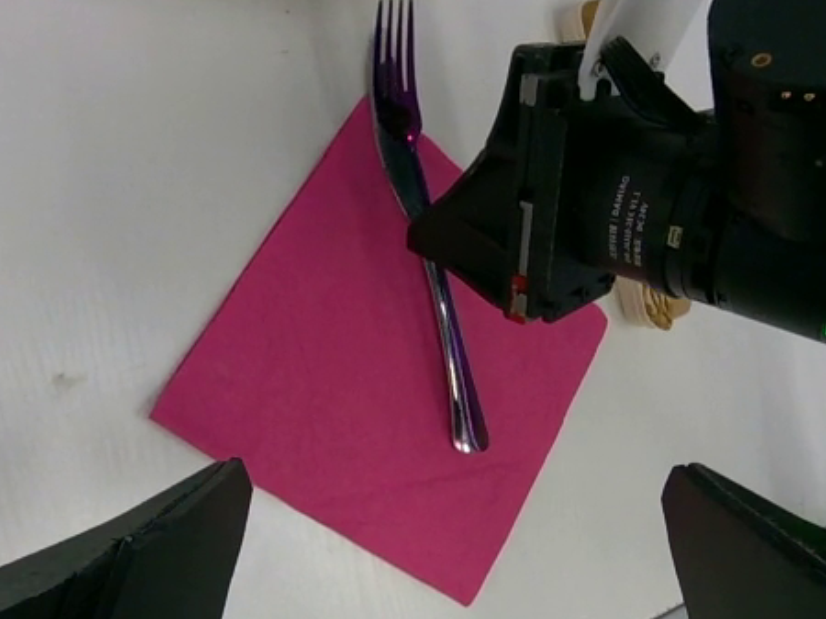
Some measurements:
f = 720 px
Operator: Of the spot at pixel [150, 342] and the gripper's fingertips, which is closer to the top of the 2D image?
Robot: The spot at pixel [150, 342].
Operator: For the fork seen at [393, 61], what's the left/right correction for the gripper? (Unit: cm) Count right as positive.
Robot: -3.4
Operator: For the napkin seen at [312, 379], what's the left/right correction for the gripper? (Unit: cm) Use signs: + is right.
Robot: -7.2
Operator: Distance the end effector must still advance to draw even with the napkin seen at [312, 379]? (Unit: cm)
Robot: 14.6
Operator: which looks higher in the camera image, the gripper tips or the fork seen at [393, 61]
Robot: The fork seen at [393, 61].
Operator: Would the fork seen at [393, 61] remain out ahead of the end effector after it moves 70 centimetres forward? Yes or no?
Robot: No.
